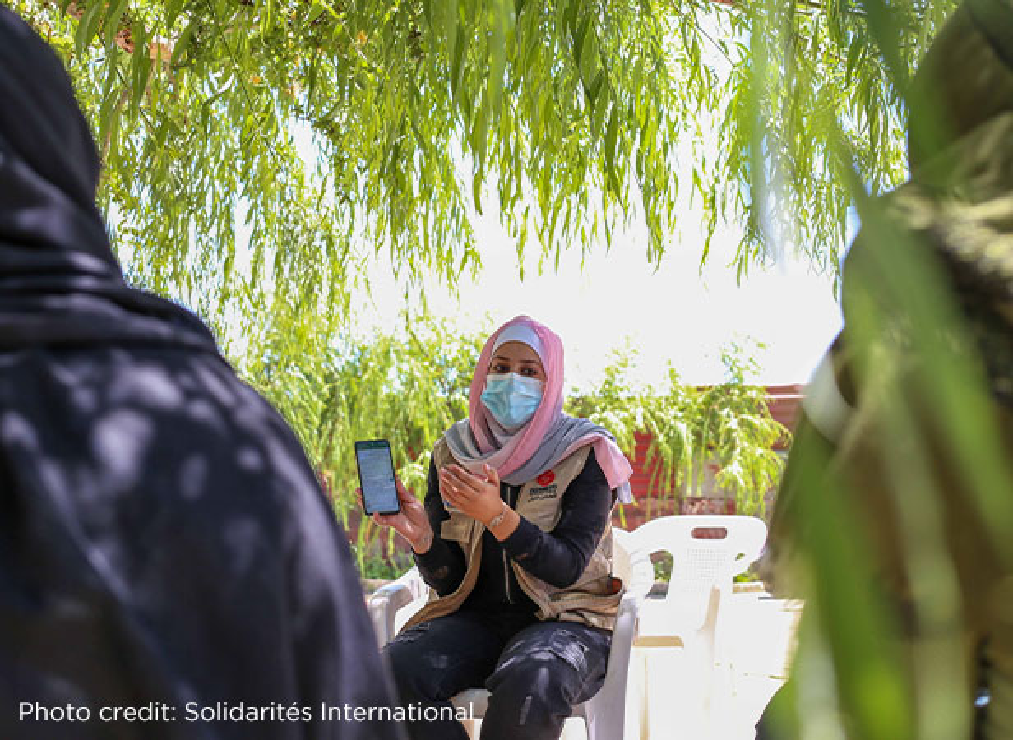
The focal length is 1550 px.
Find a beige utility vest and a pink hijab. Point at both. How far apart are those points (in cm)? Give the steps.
Beige utility vest: at (545, 517), depth ≈ 328.6 cm
Pink hijab: at (538, 430), depth ≈ 340.2 cm
Gap in the image plane ≈ 18.0 cm
Depth gap = 340.2 − 328.6 = 11.6 cm
Distance = √(gap in the image plane² + depth gap²) = √(18.0² + 11.6²) = 21.4 cm
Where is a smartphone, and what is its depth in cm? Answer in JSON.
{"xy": [377, 477], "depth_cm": 323.5}
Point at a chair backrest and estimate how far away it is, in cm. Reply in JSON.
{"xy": [701, 556], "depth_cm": 433.8}
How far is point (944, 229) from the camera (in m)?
1.439
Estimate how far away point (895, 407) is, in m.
1.388
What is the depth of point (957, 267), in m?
1.436
